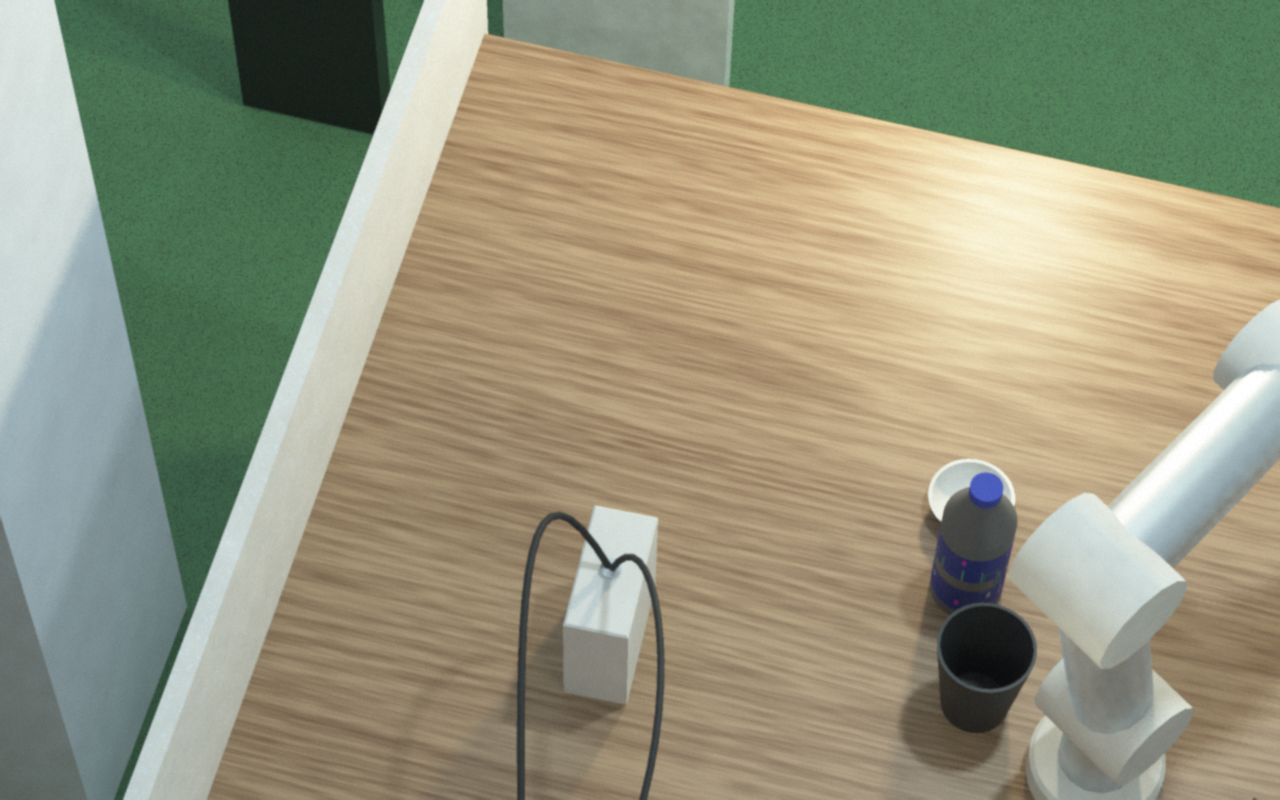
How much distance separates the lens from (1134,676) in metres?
2.70

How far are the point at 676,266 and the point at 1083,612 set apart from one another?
86.0 centimetres

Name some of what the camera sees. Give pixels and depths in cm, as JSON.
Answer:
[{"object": "bottle", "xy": [973, 545], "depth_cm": 295.9}]

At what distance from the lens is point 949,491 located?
10.297 feet

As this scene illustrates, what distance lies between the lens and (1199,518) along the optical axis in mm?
2598

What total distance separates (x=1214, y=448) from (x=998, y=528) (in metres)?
0.36

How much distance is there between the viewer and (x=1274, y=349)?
8.891 feet

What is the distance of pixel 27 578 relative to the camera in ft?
10.86

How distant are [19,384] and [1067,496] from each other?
1003 millimetres

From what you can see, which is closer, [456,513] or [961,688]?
[961,688]

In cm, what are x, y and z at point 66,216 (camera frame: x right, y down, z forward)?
(-55.0, -17.6, 316.5)

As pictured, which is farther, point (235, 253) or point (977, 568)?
point (235, 253)

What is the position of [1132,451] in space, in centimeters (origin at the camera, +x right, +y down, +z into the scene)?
(47.3, 4.9, 317.1)

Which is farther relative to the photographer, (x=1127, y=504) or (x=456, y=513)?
(x=456, y=513)

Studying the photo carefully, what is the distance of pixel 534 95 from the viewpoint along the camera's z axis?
3381 millimetres

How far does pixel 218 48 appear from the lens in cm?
442.6

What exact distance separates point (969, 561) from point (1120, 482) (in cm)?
24.6

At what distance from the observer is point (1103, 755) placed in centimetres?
284.0
